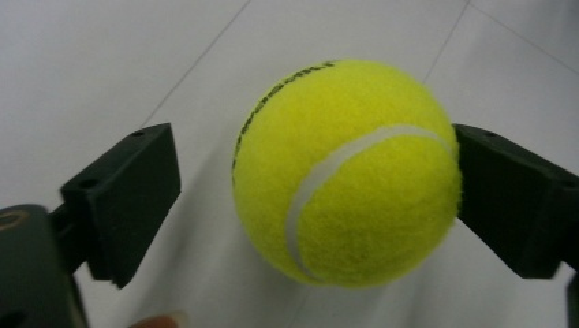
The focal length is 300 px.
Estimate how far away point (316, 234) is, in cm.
6.6
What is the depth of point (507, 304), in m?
0.13
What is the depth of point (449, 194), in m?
0.07
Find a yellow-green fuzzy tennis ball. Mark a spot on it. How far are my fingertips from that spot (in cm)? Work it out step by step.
Where the fingertips would meet: pixel (302, 151), depth: about 10.8 cm
Yellow-green fuzzy tennis ball: pixel (346, 174), depth: about 6.2 cm
Ahead = object depth - fingertip depth = 6.2 - 10.8 = -4.6 cm
Right of the fingertips: about 0.7 cm
Down from the fingertips: about 0.7 cm
Distance = sqrt(ahead^2 + right^2 + down^2) = sqrt((-4.6)^2 + 0.7^2 + 0.7^2) = 4.7 cm
